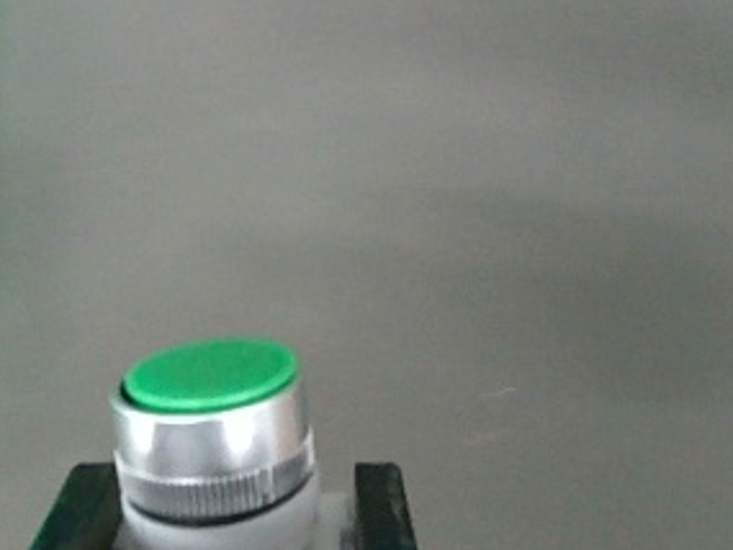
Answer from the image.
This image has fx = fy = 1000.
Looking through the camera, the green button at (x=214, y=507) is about 0.129 m away.
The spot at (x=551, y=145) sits 0.318 m from the camera.
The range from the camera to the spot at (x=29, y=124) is 0.324 m.
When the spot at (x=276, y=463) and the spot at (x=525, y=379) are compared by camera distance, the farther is the spot at (x=525, y=379).
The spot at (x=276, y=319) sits 0.355 m from the camera.
